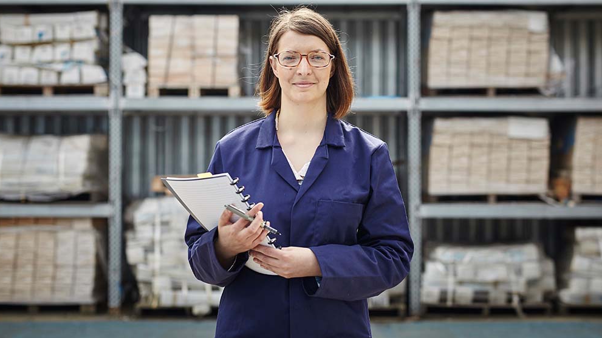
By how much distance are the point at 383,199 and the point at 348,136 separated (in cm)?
28

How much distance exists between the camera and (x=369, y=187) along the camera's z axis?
2278mm

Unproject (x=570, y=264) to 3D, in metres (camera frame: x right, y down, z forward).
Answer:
(3.11, 1.11, 7.30)

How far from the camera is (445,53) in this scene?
7091mm

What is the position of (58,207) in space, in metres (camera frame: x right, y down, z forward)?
(-2.73, 0.43, 7.14)

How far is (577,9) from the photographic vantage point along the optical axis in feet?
26.0

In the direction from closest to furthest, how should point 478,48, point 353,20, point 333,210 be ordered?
point 333,210
point 478,48
point 353,20

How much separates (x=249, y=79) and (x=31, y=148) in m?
2.72

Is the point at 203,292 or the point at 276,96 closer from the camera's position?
the point at 276,96

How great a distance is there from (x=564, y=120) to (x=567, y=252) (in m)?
1.58

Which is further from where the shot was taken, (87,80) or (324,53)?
(87,80)

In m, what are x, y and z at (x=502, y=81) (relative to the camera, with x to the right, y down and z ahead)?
(2.29, -1.00, 7.11)

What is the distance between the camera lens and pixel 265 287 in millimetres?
2214

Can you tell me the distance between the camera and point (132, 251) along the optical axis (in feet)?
23.4

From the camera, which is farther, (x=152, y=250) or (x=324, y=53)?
(x=152, y=250)

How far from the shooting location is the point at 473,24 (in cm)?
702

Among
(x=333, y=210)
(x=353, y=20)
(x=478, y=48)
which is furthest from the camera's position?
(x=353, y=20)

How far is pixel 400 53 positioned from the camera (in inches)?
325

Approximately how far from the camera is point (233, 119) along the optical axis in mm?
8328

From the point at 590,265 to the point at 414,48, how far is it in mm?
3139

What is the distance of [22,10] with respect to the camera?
7987 mm

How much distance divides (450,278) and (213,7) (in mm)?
4495

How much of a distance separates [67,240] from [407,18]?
477 centimetres
